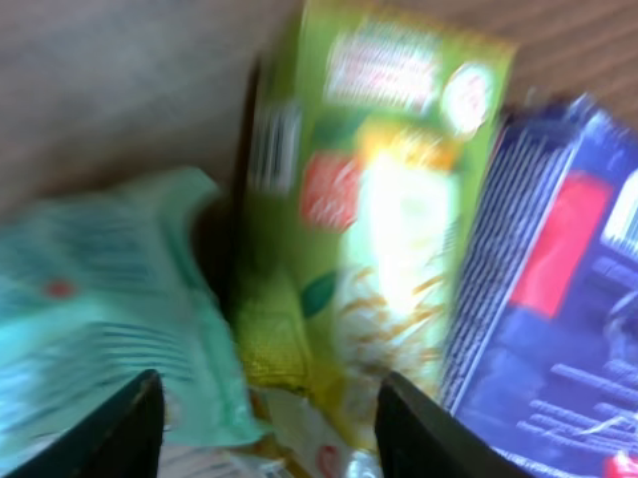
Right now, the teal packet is 5.9 cm from the gripper tips.
